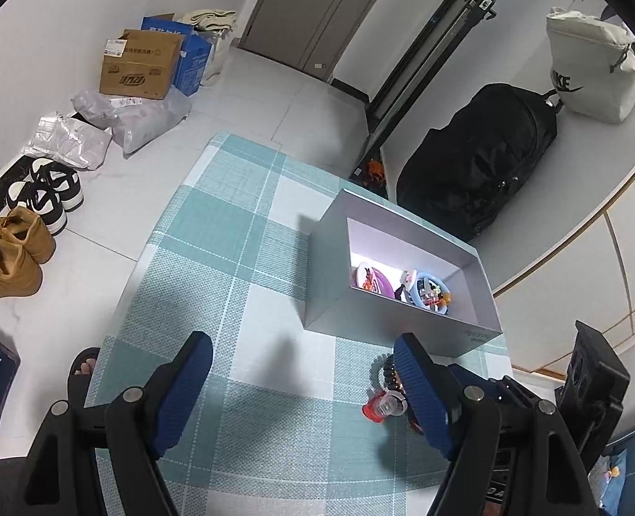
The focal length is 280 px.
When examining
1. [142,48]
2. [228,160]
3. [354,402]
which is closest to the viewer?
[354,402]

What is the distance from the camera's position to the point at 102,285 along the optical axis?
0.50 meters

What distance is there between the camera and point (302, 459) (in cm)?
14.3

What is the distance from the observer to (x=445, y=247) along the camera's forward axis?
0.27 meters

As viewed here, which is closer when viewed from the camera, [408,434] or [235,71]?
[408,434]

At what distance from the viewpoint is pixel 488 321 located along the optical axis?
24.0 cm

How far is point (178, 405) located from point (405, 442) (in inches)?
7.36

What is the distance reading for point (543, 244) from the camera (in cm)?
41.9

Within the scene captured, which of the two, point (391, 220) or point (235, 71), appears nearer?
point (391, 220)

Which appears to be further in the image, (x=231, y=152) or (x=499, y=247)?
(x=499, y=247)

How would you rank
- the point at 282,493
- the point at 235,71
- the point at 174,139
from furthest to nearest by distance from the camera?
1. the point at 235,71
2. the point at 174,139
3. the point at 282,493

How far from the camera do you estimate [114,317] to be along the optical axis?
0.14m

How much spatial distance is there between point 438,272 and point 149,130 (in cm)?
92.9

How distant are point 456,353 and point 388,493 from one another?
156mm

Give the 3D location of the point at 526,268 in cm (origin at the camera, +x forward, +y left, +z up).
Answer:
(44.9, -41.8, -1.7)

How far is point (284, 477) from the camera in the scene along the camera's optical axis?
5.12 inches

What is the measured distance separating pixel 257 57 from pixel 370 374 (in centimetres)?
248.2

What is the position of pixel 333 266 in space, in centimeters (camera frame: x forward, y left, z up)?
(19.1, -1.1, -0.6)

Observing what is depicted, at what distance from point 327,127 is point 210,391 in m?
1.58

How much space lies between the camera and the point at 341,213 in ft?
0.68

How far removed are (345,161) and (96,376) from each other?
1346mm

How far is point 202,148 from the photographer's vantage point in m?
0.91

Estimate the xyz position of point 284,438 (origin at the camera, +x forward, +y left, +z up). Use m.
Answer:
(0.147, 0.019, -0.111)
